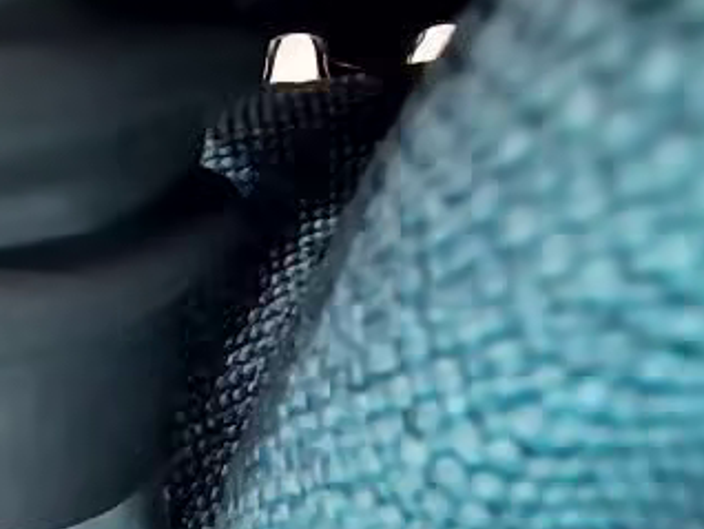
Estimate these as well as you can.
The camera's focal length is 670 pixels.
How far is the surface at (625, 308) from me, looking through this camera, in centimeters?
4.7

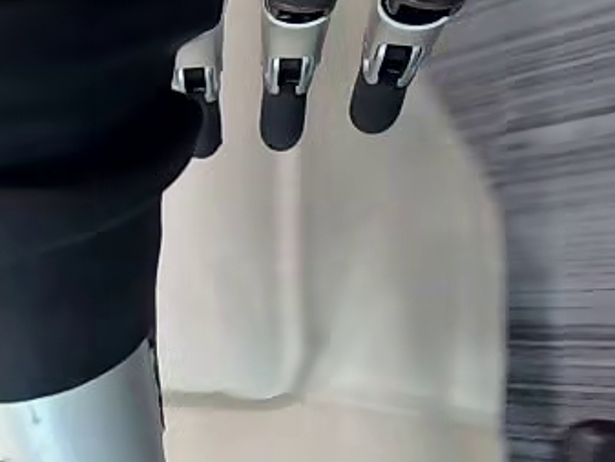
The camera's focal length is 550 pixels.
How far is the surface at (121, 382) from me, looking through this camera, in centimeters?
6.6

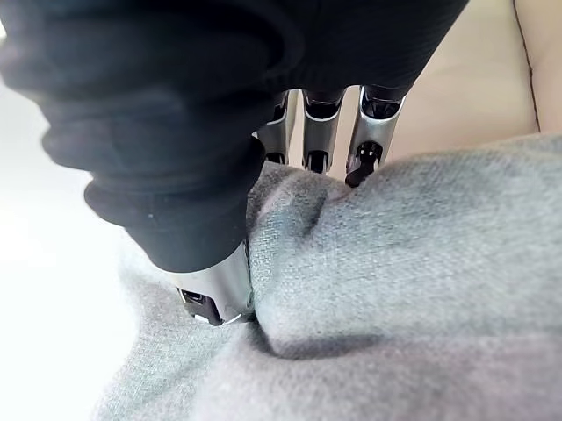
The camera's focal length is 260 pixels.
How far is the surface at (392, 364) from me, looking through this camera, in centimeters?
6.5

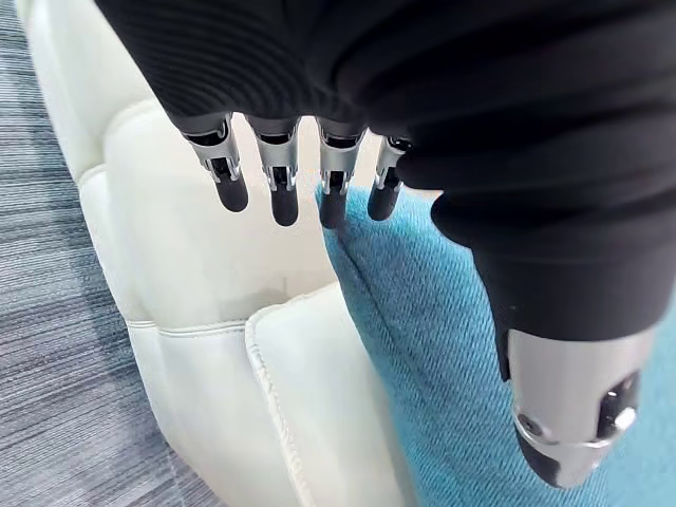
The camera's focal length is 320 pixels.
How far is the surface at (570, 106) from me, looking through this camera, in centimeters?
4.1

